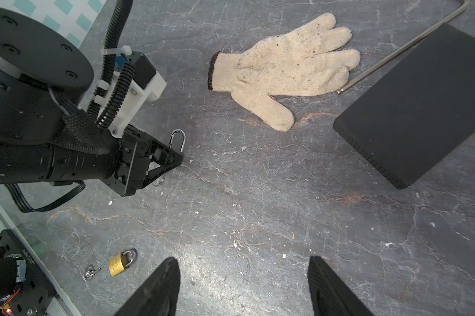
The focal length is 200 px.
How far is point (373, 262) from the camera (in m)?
0.212
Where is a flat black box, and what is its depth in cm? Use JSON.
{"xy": [432, 105], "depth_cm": 20.7}
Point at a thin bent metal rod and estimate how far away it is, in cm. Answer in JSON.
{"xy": [402, 50], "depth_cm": 24.9}
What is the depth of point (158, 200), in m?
0.313
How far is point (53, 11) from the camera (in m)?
0.490
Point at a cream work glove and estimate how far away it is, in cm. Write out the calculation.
Location: (286, 67)
Edge pixels: (233, 98), (359, 52)
Apparent span = sqrt((359 - 233)**2 + (98 - 52)**2) = 134 px
Actual span ~ 18.4 cm
Depth = focal length * actual span / apparent span = 200 * 18.4 / 134 = 27.5 cm
